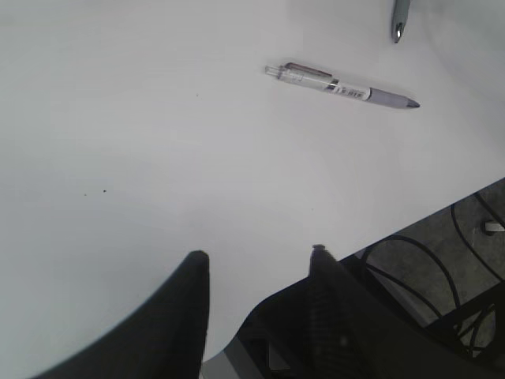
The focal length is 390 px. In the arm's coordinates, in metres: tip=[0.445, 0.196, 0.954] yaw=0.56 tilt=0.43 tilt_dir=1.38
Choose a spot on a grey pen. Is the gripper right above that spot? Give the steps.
Grey pen: pixel (292, 73)
Where the gripper would land: (183, 203)
Error right in the image ≈ 0.086 m
Error up in the image ≈ 0.104 m
Image right, in the arm's axes = (cos(yaw), sin(yaw)) = (cos(0.56), sin(0.56)) = (0.847, 0.531)
Image up, in the arm's axes = (-sin(yaw), cos(yaw)) = (-0.531, 0.847)
Move = error right · image right + error up · image up = 0.086 · (0.847, 0.531) + 0.104 · (-0.531, 0.847) = (0.018, 0.134) m
Target = tip + move = (0.445, 0.196) + (0.018, 0.134) = (0.463, 0.330) m
Distance to move = √(0.018² + 0.134²) = 0.135 m
Lined up (within 0.02 m)? 0.135 ≥ 0.02, so no
